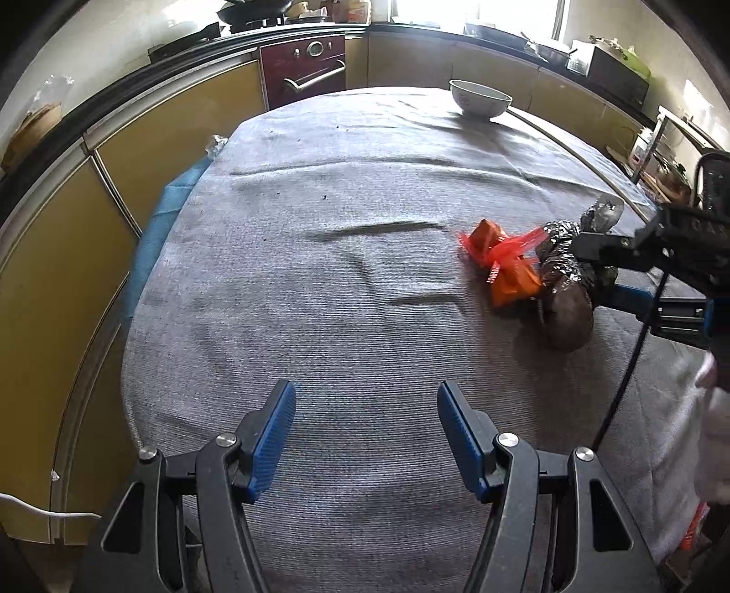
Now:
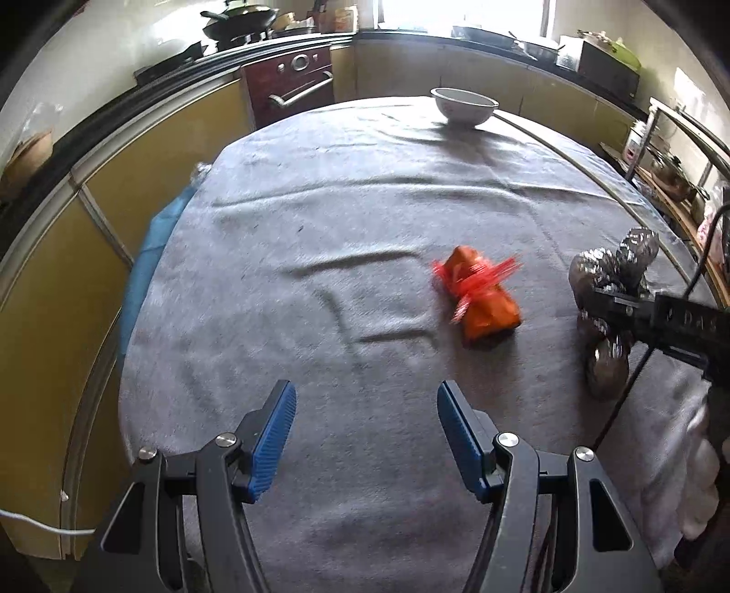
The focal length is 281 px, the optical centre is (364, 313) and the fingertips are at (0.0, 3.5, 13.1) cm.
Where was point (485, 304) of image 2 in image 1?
[512, 273]
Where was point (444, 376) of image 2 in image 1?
[473, 340]
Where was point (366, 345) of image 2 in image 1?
[396, 307]
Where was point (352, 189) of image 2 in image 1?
[374, 165]
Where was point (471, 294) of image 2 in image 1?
[499, 262]
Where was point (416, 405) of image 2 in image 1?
[446, 368]
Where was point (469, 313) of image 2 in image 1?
[498, 279]
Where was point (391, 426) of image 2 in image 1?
[422, 389]
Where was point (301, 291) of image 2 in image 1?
[327, 255]
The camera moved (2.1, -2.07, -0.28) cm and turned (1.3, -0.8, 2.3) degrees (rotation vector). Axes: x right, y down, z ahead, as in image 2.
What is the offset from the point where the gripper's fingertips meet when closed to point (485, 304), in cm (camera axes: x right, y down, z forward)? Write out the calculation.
Same point in image 1: (512, 273)
Lens distortion: too large to triangulate
Depth ≈ 16.6 cm
Right of the camera ≈ 7.7 cm
Down from the camera ≈ -0.5 cm
Offset = (right, down, depth) - fingertips = (7.7, -0.5, 16.6) - (0.0, 3.5, 13.1) = (7.7, -4.0, 3.5) cm
If I closed now, would that point be between the fingertips? no
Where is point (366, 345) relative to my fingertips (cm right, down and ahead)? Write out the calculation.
Same point in image 1: (396, 307)
Lens distortion: small
Corrected for the turn = (396, 307) rotated by (-1.3, 0.8, -2.3) degrees = (400, 312)
Disparity in x = 400 - 366 = 34 px
Pixels from centre = 400 - 364 = 36 px
Depth = (focal length · move right - pixels from centre · move ahead) / disparity = (281 · 2.1 - 36 · (-0.28)) / 34 = (590.1 - (-10.08)) / 34 = 600.18 / 34 = 17.7 cm
Right of the camera = (x - centre x) · depth / focal length = (366 - 364) · 17.7 / 281 = 0.1 cm
Down from the camera = (y - centre y) · depth / focal length = (345 - 313) · 17.7 / 281 = 2.0 cm
Offset = (right, down, depth) - fingertips = (0.1, 2.0, 17.7) - (0.0, 3.5, 13.1) = (0.1, -1.5, 4.6) cm
If I closed now, would that point be between the fingertips? no
